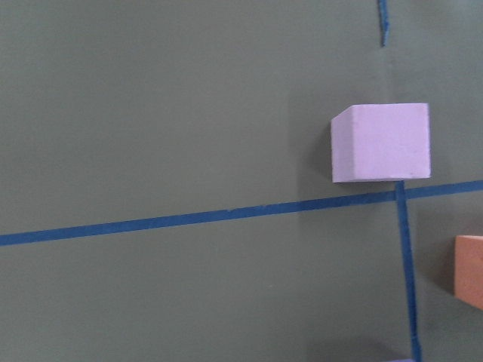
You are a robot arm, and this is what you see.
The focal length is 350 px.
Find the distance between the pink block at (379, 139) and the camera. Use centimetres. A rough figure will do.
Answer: 28 centimetres
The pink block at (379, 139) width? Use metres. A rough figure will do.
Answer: 0.08 metres
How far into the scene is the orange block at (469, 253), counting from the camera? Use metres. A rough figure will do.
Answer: 0.32 metres
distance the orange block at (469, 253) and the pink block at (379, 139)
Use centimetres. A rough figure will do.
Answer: 15 centimetres
